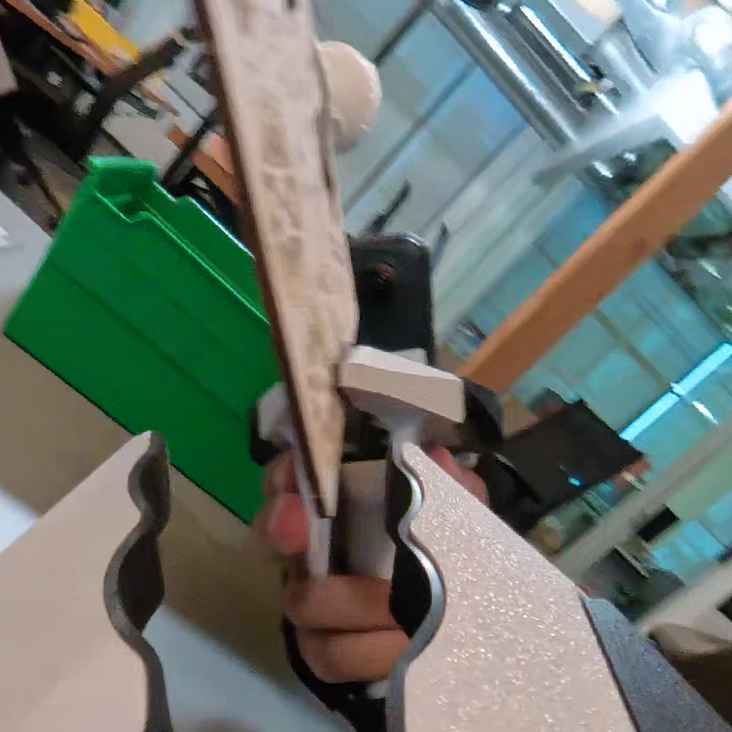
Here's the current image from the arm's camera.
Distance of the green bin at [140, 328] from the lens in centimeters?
~38.0 centimetres
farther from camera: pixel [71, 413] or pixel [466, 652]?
pixel [71, 413]
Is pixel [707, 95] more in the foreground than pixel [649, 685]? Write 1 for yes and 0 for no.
0
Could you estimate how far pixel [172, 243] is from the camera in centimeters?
~36.8 centimetres
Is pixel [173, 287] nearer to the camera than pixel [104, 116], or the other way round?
pixel [173, 287]
